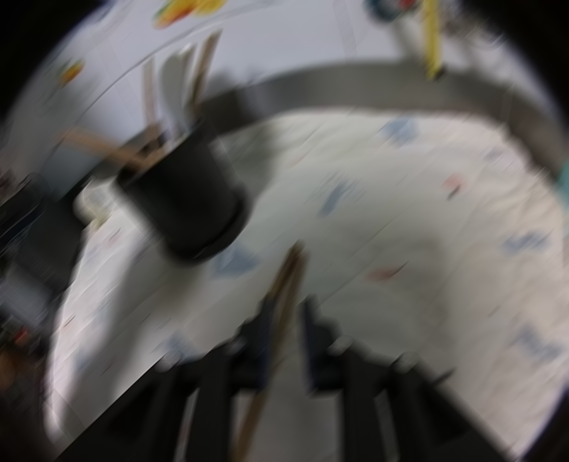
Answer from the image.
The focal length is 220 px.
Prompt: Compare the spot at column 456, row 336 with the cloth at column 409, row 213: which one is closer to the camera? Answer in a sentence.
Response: That would be the spot at column 456, row 336.

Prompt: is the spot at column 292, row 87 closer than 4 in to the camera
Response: No.

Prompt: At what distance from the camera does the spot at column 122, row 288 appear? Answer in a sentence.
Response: That's 8.6 in.

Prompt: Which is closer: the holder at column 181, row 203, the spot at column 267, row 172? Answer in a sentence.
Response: The holder at column 181, row 203 is nearer.

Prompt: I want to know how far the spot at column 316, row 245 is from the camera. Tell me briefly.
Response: Estimated at 7.3 in.

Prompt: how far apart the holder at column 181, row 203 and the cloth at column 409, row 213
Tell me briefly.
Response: Around 7.8 in, point to point.

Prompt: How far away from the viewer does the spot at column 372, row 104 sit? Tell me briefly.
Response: Estimated at 9.2 in.

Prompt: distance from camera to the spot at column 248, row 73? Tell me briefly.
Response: Depth: 8.8 in.

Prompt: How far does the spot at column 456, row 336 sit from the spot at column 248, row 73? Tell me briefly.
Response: Around 14.1 in.

